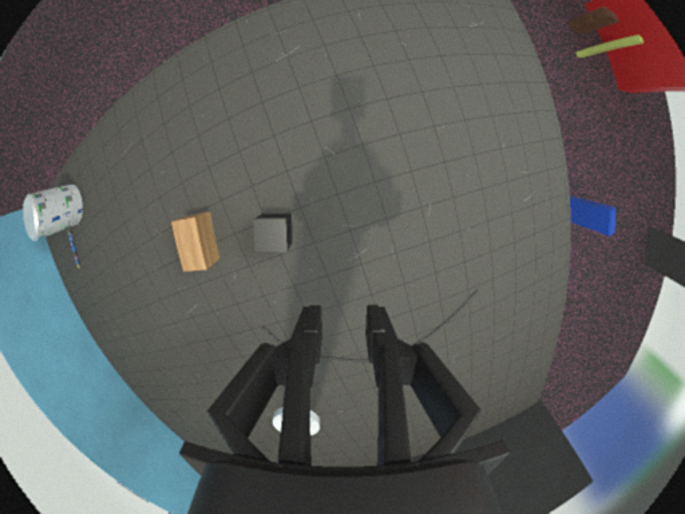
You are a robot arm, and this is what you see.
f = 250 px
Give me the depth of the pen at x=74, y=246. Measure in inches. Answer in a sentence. The pen at x=74, y=246 lies at roughly 10.6 in from the camera.
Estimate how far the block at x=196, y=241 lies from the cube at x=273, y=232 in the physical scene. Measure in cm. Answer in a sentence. distance from the cube at x=273, y=232 to the block at x=196, y=241 is roughly 9.5 cm
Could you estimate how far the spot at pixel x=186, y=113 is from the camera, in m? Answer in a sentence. From the lens, the spot at pixel x=186, y=113 is about 0.227 m away.
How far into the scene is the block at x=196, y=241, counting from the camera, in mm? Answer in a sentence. From the lens, the block at x=196, y=241 is about 244 mm away.
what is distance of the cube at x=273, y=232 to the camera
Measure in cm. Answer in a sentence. The cube at x=273, y=232 appears at a camera distance of 24.7 cm.
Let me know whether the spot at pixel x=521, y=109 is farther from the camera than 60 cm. nope
